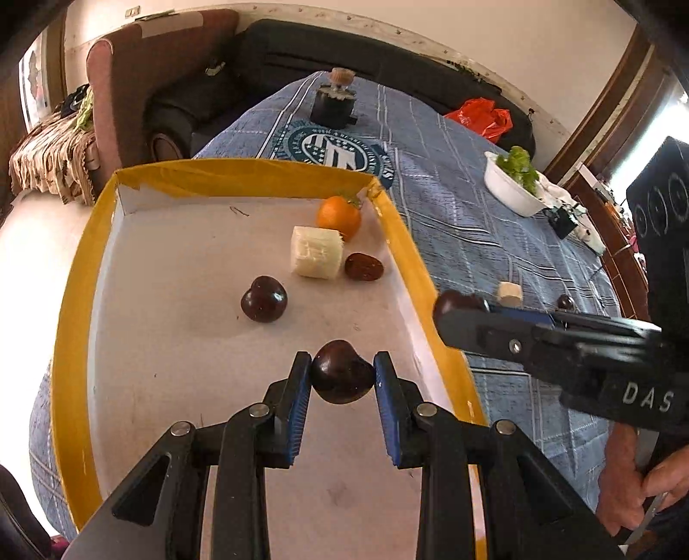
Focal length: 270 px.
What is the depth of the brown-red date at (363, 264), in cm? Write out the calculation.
True span ≈ 2.1 cm
Endpoints: (363, 281), (364, 253)
Span in the image = √((364 - 363)² + (281 - 253)²) = 28 px
Depth = focal length × true span / span in the image = 270 × 2.1 / 28 = 20.2 cm
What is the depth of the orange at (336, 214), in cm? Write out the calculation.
True span ≈ 3.6 cm
Endpoints: (320, 206), (359, 227)
Span in the image = √((359 - 320)² + (227 - 206)²) = 44 px
Depth = focal length × true span / span in the image = 270 × 3.6 / 44 = 22.1 cm
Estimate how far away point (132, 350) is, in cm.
12.1
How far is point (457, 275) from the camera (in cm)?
25.1
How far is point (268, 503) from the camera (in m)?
0.11
